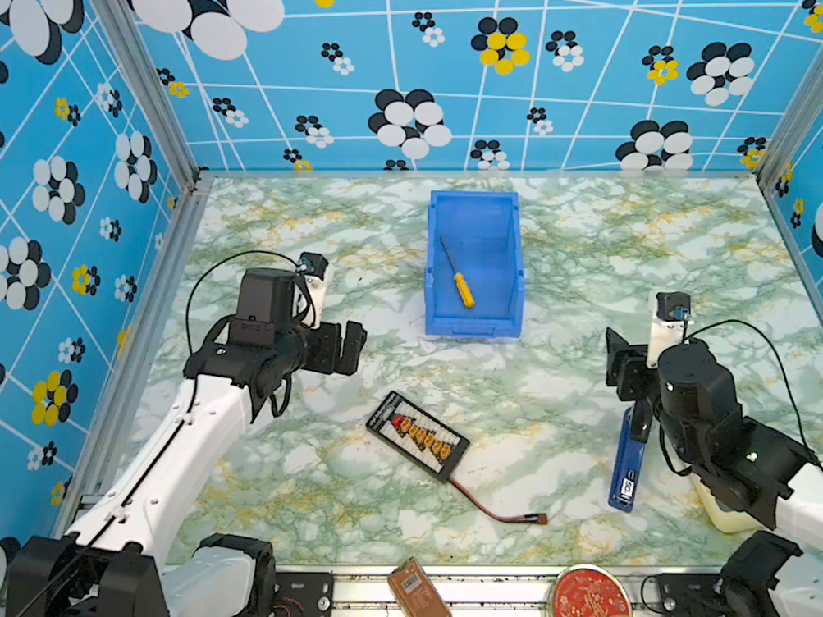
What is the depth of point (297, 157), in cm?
124.6
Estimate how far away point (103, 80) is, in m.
0.98
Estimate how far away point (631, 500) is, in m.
0.82
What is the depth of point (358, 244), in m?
1.12
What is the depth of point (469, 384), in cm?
94.1
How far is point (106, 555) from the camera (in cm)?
41.8
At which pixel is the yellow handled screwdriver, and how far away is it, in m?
(463, 288), 1.039 m
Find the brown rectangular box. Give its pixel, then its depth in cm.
(418, 597), 71.8 cm
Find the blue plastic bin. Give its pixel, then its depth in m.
(477, 289), 1.069 m
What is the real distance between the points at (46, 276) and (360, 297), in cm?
46.1
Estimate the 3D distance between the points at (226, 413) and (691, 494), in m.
0.64
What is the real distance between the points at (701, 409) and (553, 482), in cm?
32.6
